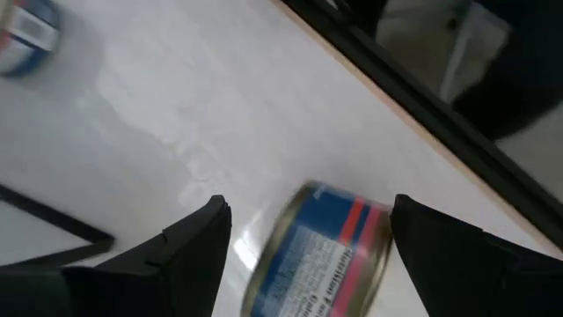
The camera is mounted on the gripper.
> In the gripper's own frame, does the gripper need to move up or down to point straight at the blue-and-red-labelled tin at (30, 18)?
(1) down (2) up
(2) up
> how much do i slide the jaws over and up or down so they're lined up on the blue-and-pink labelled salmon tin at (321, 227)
Right: 0.4 cm, then down: 0.3 cm
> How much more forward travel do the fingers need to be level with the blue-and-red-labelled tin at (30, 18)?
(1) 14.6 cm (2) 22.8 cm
(1) 14.6 cm
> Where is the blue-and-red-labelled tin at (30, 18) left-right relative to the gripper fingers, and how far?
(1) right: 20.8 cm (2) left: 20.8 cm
(2) left: 20.8 cm
